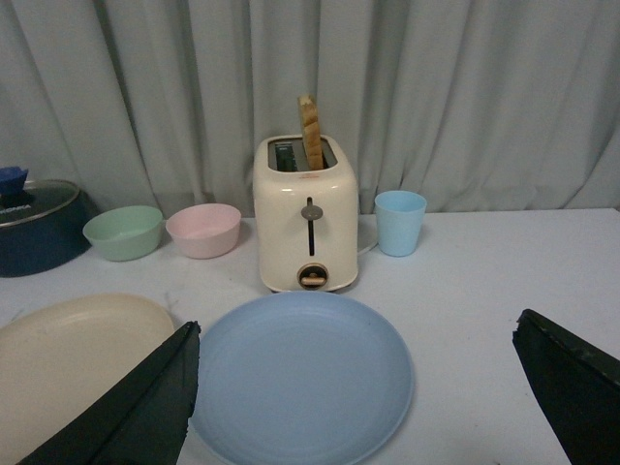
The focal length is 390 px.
Alignment to the light blue plate located at (300, 377), two components please: lateral and vertical. Use a full sentence.
The gripper is lined up with the light blue plate located at (300, 377) once it moves 0.7 in to the left and 10.3 in down.
what's the in-plane offset to the cream-beige plate located at (67, 373) from the tool tip's line
Use a full sentence.
To aim the arm at the cream-beige plate located at (67, 373), jog it 10.8 in to the left and 10.6 in down.
Estimate the distance between the camera and the cream-beige plate located at (67, 373). Use a full sentence.
Along the camera's viewing axis, the cream-beige plate located at (67, 373) is 16.5 in out.
Compute the depth of the light blue plate located at (300, 377) in camera coordinates. Use a full sentence.
Looking through the camera, the light blue plate located at (300, 377) is about 16.0 in away.
